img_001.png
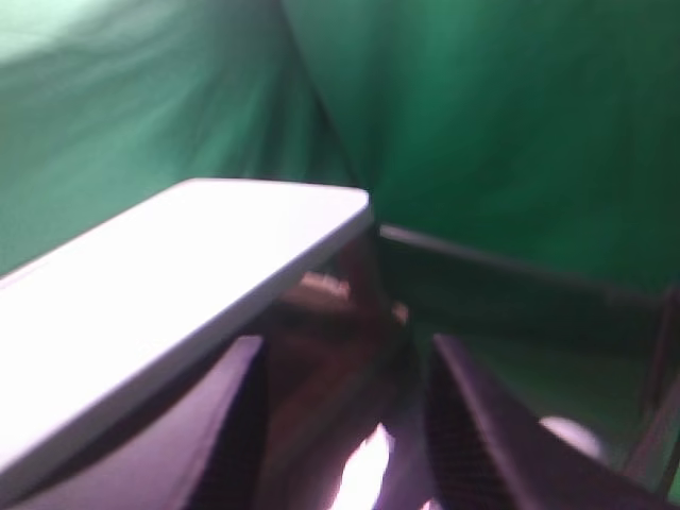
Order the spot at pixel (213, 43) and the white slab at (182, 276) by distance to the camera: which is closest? white slab at (182, 276)
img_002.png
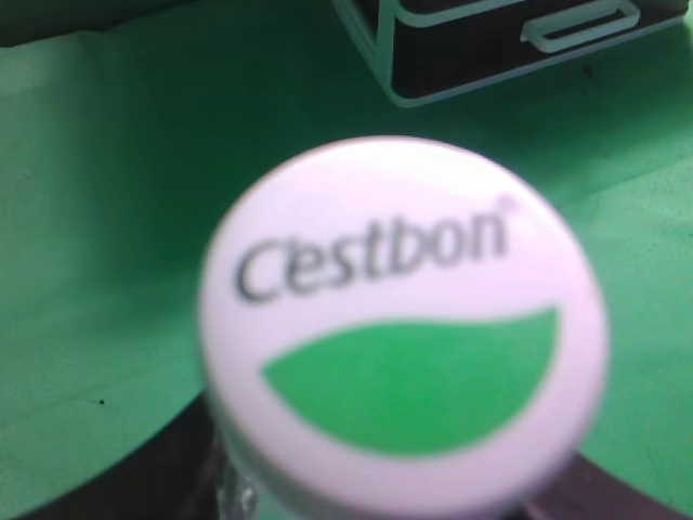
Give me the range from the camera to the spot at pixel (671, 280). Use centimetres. 42.4
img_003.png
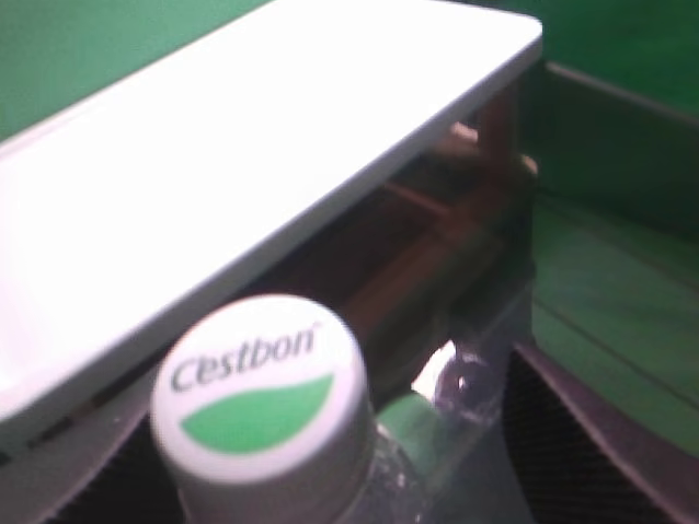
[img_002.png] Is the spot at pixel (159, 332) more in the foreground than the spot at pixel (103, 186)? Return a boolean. True
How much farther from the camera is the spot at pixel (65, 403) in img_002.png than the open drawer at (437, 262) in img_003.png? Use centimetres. 5.0
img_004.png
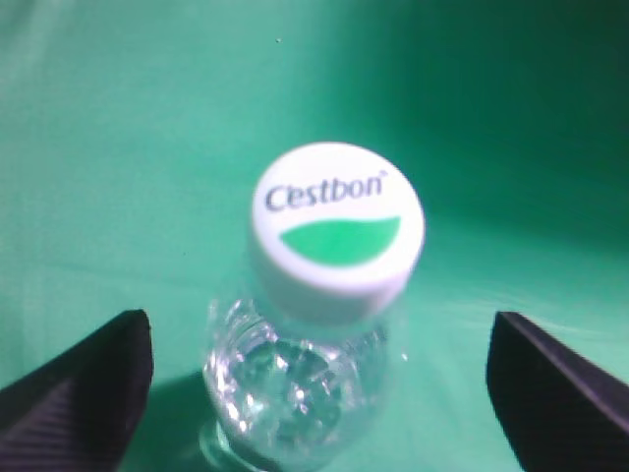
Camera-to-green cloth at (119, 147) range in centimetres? 31.3
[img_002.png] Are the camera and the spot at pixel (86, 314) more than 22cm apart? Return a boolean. True
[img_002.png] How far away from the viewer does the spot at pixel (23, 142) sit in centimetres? 49.4
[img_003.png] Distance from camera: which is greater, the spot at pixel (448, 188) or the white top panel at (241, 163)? spot at pixel (448, 188)
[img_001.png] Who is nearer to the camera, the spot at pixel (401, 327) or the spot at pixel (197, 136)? spot at pixel (401, 327)
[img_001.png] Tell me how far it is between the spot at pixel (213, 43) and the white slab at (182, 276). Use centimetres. 25.8
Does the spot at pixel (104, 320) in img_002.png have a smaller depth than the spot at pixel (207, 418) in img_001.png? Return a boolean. False
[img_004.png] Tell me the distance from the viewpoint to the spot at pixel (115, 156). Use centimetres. 30.9
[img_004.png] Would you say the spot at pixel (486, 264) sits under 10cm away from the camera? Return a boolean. False
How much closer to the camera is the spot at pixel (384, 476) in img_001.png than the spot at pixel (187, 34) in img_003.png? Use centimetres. 8.9
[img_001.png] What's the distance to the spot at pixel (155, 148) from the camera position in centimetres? 45.9
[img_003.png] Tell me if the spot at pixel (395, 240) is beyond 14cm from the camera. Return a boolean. True
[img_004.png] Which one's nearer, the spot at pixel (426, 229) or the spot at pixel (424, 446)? spot at pixel (424, 446)
